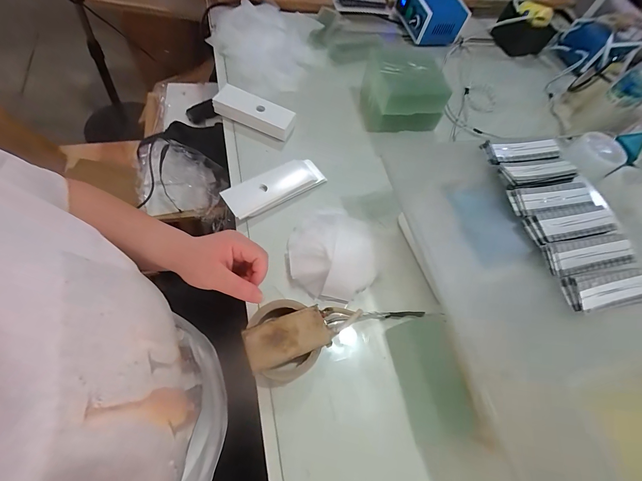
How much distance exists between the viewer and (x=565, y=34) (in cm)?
80.4

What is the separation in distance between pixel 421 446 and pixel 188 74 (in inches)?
60.85

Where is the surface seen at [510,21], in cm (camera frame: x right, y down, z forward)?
(50.7, -58.6, 78.2)

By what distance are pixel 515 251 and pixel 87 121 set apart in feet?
6.33

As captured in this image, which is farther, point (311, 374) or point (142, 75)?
point (142, 75)

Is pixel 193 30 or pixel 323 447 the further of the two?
pixel 193 30

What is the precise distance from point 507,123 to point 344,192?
529 mm

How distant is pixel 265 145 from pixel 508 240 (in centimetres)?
42.1

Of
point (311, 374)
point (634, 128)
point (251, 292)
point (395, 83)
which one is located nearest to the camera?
point (251, 292)

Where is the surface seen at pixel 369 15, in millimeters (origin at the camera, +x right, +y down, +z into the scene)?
(129, -601, 780)

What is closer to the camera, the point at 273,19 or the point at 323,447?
the point at 323,447

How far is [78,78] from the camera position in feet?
4.58

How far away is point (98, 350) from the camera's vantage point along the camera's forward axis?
0.23 meters

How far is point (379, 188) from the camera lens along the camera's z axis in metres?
0.52

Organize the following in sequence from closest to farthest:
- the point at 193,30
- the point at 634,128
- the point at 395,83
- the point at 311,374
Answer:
the point at 311,374
the point at 395,83
the point at 634,128
the point at 193,30

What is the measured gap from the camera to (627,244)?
389 mm

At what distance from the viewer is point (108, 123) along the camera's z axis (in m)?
1.49

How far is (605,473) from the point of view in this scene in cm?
28.5

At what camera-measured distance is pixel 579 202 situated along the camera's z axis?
0.42 m

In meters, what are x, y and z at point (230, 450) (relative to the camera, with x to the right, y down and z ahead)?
(-0.150, 0.347, 0.482)

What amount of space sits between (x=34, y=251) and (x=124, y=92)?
1537 mm

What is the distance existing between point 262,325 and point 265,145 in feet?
1.11

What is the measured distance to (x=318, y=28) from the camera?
2.360ft
